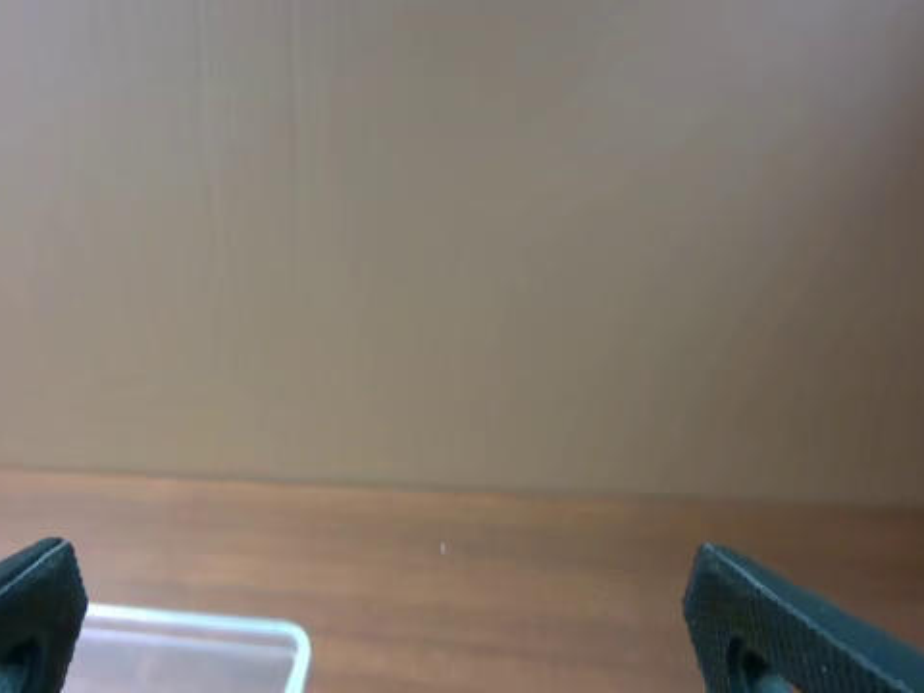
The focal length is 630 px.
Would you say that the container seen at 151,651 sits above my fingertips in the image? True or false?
False.
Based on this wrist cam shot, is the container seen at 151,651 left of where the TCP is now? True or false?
True
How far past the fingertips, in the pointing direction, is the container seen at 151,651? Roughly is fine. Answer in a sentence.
The remaining forward travel before the fingers are even with the container seen at 151,651 is 18 centimetres.
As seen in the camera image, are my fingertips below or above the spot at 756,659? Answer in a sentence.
In the camera image, the fingertips are above the spot at 756,659.
